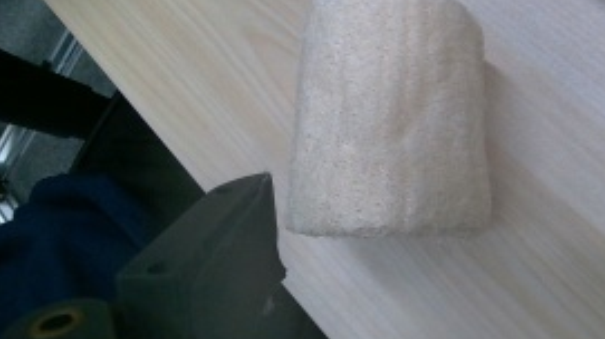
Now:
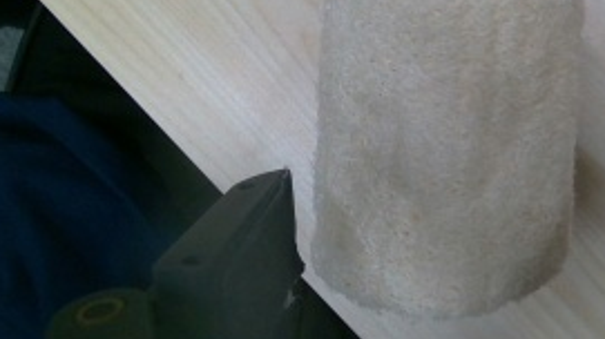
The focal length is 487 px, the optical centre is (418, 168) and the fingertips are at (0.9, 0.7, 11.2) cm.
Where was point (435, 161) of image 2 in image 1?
[366, 115]
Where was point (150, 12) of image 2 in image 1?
[190, 80]
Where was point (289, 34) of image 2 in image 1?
[289, 88]
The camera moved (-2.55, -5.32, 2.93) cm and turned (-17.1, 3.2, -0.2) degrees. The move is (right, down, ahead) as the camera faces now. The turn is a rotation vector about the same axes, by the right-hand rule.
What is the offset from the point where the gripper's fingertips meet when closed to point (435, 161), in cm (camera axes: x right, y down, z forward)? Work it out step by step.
Match in image 1: (366, 115)
Lens distortion: small
Corrected for the turn = (366, 115) rotated by (17.1, -3.2, 0.2) degrees = (333, -43)
Disparity in y = -43 - 161 = -204 px
Pixels from centre = -43 - 168 = -211 px
Depth = (focal length * move down - pixels from centre * move ahead) / disparity = (487 * (-5.32) - (-211) * 2.93) / (-204) = (-2590.84 - (-618.23)) / (-204) = -1972.61 / (-204) = 9.7 cm
Right of the camera = (x - centre x) * depth / focal length = (435 - 418) * 9.7 / 487 = 0.3 cm
Down from the camera = (y - centre y) * depth / focal length = (161 - 168) * 9.7 / 487 = -0.1 cm
From the fingertips = (right, down, depth) - fingertips = (0.3, -0.1, 9.7) - (0.9, 0.7, 11.2) = (-0.6, -0.8, -1.5) cm
If I closed now, would that point be between the fingertips? maybe
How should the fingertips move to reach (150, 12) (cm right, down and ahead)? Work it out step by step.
Match in image 1: (190, 80)
Lens distortion: small
Corrected for the turn = (190, 80) rotated by (17.1, -3.2, 0.2) degrees = (129, -90)
Disparity in y = -90 - 12 = -102 px
Pixels from centre = -90 - 168 = -258 px
Depth = (focal length * move down - pixels from centre * move ahead) / disparity = (487 * (-5.32) - (-258) * 2.93) / (-102) = (-2590.84 - (-755.94)) / (-102) = -1834.9 / (-102) = 18.0 cm
Right of the camera: about -10.1 cm
Down from the camera: about -5.8 cm
From the fingertips = (right, down, depth) - fingertips = (-10.1, -5.8, 18.0) - (0.9, 0.7, 11.2) = (-11.0, -6.5, 6.8) cm
If I closed now, would that point be between the fingertips? no
